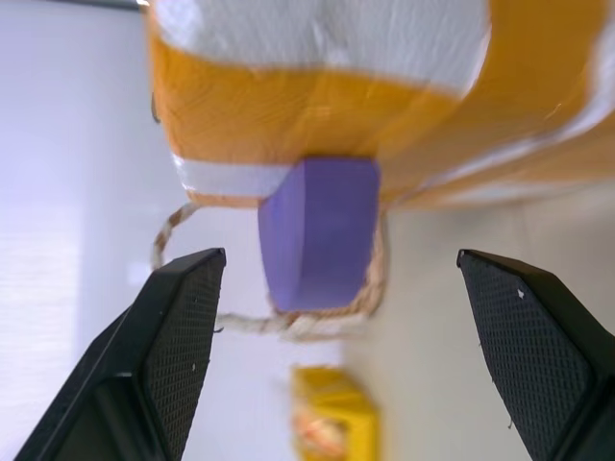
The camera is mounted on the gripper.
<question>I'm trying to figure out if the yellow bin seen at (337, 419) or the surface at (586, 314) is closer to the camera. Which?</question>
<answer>the surface at (586, 314)</answer>
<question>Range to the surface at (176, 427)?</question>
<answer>6.9 centimetres</answer>
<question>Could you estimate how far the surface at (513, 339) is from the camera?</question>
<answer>8.0 centimetres</answer>
